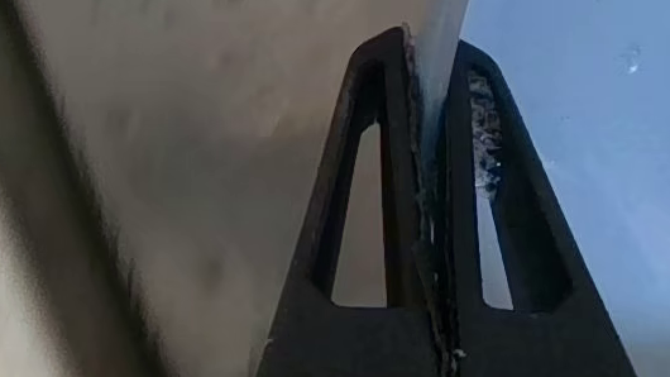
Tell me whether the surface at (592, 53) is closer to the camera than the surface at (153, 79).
Yes.
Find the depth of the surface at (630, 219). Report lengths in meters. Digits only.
0.175
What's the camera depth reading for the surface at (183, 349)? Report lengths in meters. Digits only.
0.464
